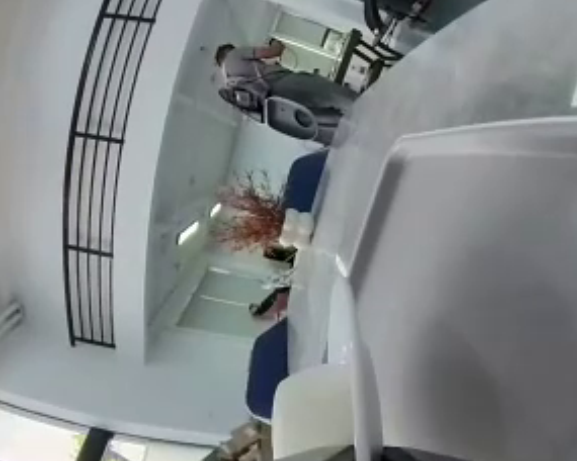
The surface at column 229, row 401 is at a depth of 4.18 m.
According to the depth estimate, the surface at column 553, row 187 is 0.10 m from the camera.
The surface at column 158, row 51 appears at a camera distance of 3.63 m.
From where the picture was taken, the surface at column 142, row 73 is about 3.69 m away.
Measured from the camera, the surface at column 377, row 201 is 0.29 m away.
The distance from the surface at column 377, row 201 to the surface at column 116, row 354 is 5.52 m.
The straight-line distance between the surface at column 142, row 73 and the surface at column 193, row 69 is 0.65 m.
